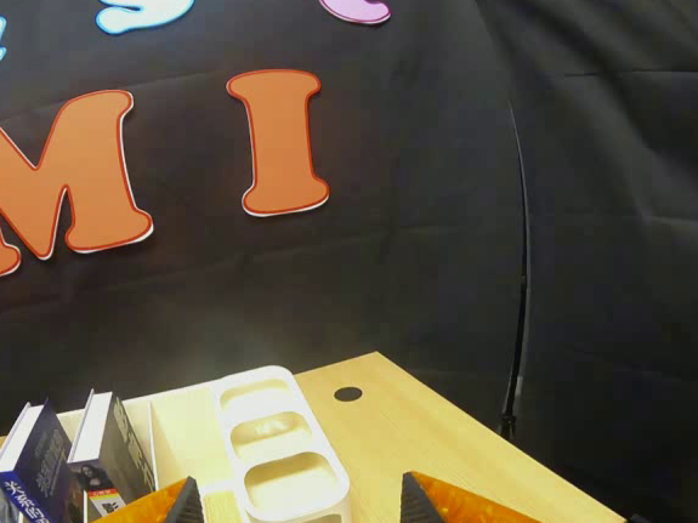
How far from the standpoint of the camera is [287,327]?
0.752 meters

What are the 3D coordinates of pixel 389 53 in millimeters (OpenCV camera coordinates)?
(105, -508, 727)

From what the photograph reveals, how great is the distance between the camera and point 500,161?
844 millimetres

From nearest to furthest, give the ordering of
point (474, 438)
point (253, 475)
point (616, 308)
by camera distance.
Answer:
point (253, 475)
point (474, 438)
point (616, 308)

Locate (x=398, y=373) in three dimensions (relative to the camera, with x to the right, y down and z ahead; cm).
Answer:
(10.5, 25.0, 75.1)

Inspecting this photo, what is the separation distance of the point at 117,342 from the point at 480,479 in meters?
0.646

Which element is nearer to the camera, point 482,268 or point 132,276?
point 132,276

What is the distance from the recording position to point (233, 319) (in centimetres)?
69.5

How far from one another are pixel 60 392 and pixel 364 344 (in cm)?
66.9

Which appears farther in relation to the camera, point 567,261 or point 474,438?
point 567,261

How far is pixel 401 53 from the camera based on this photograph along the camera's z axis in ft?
2.425

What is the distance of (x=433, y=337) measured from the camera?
90.4cm

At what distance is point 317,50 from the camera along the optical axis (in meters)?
0.657

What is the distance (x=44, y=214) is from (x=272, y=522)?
611mm

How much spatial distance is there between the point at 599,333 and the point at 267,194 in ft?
2.515

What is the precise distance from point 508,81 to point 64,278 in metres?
1.021

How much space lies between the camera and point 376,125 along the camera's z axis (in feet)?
2.437

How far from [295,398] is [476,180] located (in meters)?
0.688

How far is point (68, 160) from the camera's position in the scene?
1.630 ft

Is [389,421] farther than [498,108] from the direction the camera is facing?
No

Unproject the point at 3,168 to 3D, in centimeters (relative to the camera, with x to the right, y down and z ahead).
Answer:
(-54.8, -21.3, 43.9)

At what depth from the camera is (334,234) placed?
75.5 cm

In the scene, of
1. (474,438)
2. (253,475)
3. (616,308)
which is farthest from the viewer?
(616,308)
